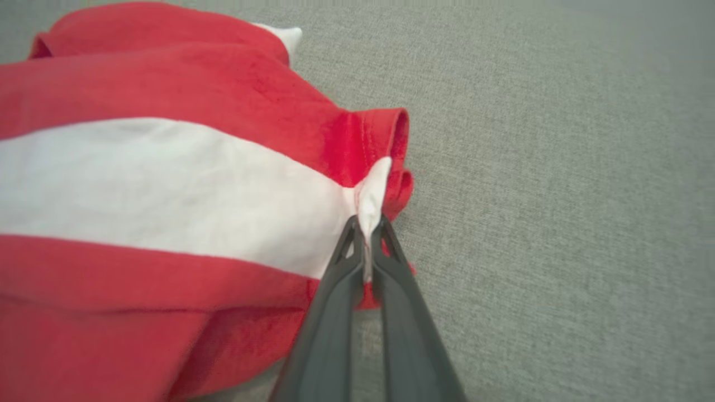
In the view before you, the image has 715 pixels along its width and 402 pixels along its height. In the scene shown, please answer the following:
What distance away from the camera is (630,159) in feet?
0.458

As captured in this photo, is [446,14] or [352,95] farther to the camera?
[446,14]

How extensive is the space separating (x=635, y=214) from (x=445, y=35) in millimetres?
148

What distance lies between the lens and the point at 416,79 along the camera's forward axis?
159mm

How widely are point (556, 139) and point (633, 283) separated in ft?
0.247

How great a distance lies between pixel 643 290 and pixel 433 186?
96mm

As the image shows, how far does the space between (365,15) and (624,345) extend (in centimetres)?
22.8

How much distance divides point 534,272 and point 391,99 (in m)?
0.108

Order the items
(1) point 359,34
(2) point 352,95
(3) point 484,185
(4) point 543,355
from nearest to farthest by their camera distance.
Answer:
(4) point 543,355
(3) point 484,185
(2) point 352,95
(1) point 359,34

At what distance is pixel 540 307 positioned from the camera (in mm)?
105

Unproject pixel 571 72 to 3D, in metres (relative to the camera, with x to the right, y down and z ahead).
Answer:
(0.137, -0.081, 0.170)

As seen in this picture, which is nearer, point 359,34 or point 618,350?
point 618,350

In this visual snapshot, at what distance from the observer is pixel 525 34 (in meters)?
0.188

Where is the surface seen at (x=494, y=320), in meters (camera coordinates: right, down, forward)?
(0.052, 0.046, 0.103)

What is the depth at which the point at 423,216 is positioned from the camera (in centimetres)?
12.0

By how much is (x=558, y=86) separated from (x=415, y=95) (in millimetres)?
90

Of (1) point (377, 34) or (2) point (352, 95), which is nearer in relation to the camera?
(2) point (352, 95)

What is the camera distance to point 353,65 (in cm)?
16.4

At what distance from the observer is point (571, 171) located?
134mm

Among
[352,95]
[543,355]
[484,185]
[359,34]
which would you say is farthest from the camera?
[359,34]

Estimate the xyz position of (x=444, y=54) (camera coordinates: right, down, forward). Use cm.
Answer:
(5.5, -9.1, 17.1)

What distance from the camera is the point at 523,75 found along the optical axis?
0.544 feet

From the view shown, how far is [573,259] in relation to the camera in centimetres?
11.4
